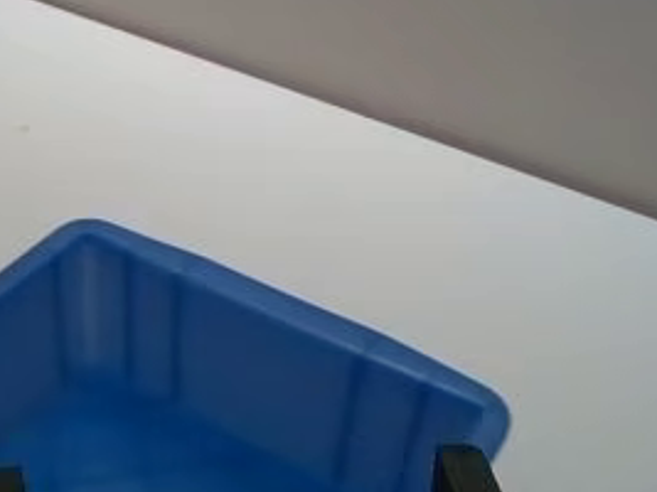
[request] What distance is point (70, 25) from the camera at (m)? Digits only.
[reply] 0.659
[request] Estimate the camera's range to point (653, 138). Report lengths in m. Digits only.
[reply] 0.536
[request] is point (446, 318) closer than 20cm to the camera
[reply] no
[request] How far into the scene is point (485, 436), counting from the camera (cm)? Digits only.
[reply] 30.6
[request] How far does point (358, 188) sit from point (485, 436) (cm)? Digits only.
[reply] 25.2
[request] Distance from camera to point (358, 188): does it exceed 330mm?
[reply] yes
